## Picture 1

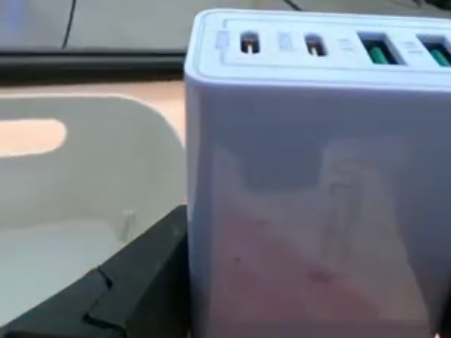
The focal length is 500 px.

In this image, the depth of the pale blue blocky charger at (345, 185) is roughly 7.1 centimetres.
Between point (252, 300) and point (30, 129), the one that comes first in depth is point (252, 300).
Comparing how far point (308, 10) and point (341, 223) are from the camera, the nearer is point (341, 223).
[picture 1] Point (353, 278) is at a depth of 8.1 centimetres.
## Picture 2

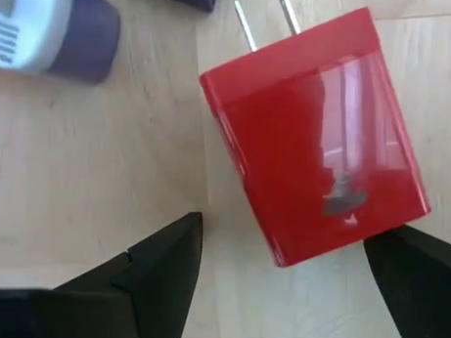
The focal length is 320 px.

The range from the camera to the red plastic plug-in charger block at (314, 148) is 6.6 centimetres.
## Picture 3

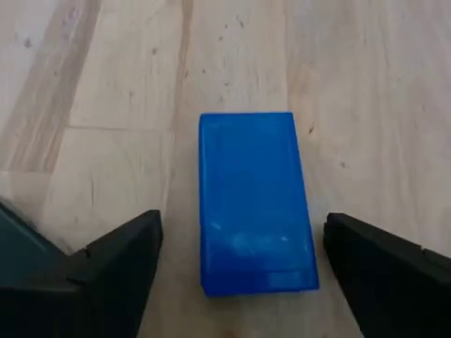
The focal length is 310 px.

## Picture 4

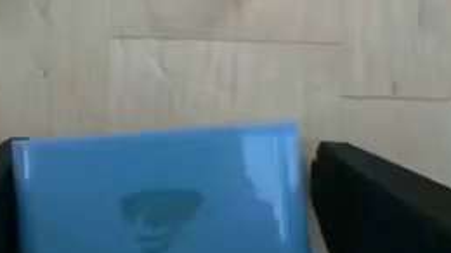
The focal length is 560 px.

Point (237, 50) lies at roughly 11.5 centimetres from the camera.
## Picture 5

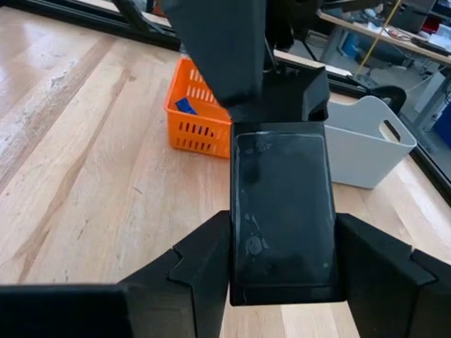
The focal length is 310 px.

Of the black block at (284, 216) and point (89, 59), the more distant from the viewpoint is point (89, 59).
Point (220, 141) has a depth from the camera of 34.4 centimetres.
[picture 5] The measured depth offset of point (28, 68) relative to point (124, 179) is 10.3 centimetres.
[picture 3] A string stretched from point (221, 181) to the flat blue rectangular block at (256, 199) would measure 1.2 centimetres.
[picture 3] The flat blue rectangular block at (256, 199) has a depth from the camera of 9.7 centimetres.
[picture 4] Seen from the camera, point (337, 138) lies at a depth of 12.1 centimetres.
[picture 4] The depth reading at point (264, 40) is 11.7 centimetres.
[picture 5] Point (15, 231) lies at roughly 23.9 centimetres from the camera.
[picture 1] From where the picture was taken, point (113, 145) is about 25.2 centimetres away.
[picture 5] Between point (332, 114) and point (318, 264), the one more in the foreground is point (318, 264).
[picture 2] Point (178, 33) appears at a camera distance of 9.4 centimetres.
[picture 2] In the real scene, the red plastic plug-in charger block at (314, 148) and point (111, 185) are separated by 6.7 centimetres, point to point.
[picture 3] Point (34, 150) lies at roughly 11.8 centimetres from the camera.
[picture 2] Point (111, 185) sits 10.3 centimetres from the camera.
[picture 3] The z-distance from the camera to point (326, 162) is 12.4 centimetres.
